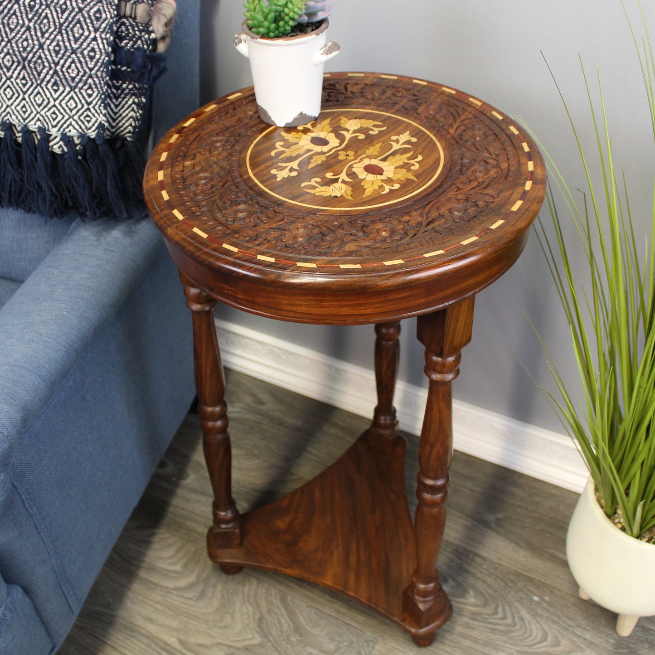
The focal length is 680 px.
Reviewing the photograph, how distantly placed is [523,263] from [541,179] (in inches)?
15.4

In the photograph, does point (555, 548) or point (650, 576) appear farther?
point (555, 548)

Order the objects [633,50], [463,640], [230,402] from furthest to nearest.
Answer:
[230,402] → [463,640] → [633,50]

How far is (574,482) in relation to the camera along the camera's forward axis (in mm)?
1419

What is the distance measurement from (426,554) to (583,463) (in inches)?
19.5

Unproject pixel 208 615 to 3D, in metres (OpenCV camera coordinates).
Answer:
(-0.21, 0.52, 1.22)

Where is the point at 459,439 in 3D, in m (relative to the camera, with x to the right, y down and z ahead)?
(0.29, 0.25, 1.50)

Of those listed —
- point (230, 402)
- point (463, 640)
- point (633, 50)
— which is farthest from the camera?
point (230, 402)

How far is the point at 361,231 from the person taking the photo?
78cm

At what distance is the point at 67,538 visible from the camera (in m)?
1.03

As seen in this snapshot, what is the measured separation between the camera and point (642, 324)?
3.90ft

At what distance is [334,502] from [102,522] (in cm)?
44

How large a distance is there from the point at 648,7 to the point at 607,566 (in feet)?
2.76

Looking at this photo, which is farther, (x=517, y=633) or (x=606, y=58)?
(x=517, y=633)

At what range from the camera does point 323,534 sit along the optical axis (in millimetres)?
1273

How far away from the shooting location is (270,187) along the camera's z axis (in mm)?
866

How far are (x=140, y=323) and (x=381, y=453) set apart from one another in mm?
578

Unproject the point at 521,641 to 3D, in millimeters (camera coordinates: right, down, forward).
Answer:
(338, 546, 1178)

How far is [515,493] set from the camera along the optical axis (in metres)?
1.42

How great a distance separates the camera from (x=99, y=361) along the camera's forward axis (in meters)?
1.06

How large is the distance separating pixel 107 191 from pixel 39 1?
29 cm

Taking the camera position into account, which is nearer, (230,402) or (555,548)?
(555,548)

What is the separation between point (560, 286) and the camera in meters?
1.24
